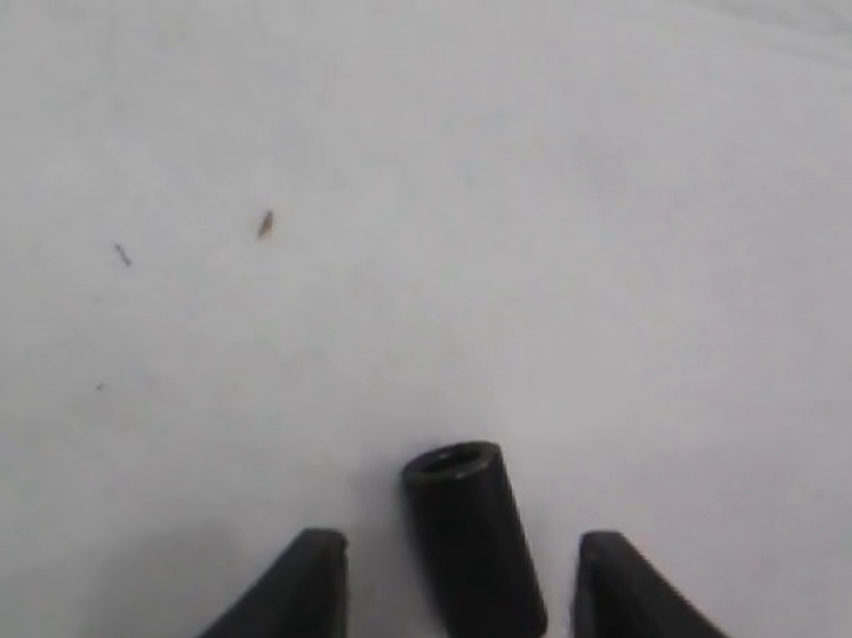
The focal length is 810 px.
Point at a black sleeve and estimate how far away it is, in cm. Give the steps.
Pixel: (477, 557)
Opposite edges: (420, 568), (526, 537)
Apparent size = √((526 − 420)² + (568 − 537)²) = 110 px
Real size ≈ 2.0 cm
Distance from the camera = focal length × real size / apparent size = 810 × 2.0 / 110 = 14.7 cm
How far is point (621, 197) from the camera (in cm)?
16.5
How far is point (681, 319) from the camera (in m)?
0.17
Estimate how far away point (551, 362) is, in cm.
16.1
